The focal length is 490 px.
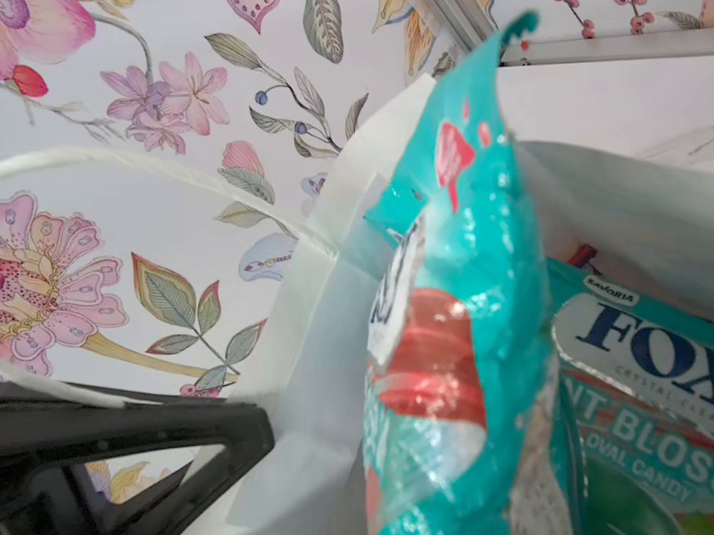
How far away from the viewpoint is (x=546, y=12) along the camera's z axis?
1.707 ft

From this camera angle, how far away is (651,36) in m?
0.449

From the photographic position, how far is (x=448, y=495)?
0.069 meters

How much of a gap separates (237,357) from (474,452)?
19.94 inches

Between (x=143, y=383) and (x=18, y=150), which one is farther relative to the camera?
(x=143, y=383)

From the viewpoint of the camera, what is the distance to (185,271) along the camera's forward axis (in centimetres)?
50.2

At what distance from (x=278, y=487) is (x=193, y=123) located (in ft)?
1.219

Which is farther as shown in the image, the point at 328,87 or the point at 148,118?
the point at 328,87

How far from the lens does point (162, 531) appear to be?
162mm

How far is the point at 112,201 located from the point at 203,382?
0.622 feet

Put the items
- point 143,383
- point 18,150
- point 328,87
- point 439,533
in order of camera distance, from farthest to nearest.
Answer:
point 328,87 → point 143,383 → point 18,150 → point 439,533

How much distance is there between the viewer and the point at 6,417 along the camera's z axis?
0.495ft

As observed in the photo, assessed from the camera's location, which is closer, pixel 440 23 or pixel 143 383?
pixel 143 383

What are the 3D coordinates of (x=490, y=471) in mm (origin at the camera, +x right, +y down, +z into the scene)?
(20, 28, 68)

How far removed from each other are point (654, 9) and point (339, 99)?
31.9 cm

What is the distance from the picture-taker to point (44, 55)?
41.2cm

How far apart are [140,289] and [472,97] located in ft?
1.502

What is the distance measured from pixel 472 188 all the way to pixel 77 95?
437 mm

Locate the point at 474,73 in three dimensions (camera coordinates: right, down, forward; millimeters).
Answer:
(21, -31, 84)

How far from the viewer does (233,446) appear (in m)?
0.169

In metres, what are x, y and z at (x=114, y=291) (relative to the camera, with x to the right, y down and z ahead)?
(-0.211, 0.022, 0.474)

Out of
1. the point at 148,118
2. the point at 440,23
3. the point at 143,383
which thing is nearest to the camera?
the point at 148,118

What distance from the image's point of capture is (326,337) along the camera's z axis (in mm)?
186
